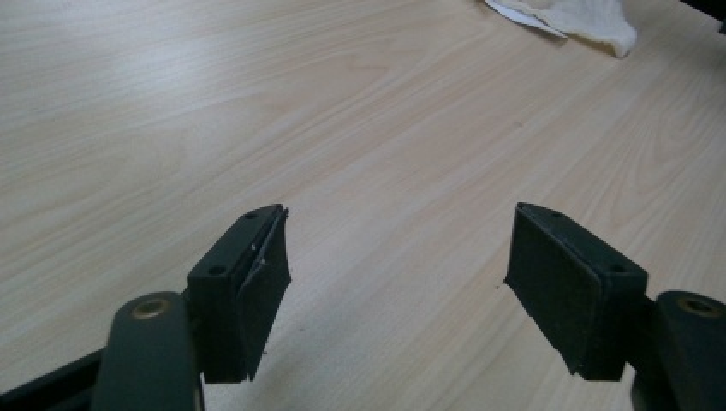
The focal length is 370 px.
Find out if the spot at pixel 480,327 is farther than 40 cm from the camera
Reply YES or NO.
NO

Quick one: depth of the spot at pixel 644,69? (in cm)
31.9 cm

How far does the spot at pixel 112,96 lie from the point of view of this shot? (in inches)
7.5 in

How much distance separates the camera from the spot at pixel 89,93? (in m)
0.189 m

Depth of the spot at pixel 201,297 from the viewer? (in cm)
6.7 cm

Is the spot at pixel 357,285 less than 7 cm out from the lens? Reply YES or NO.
NO

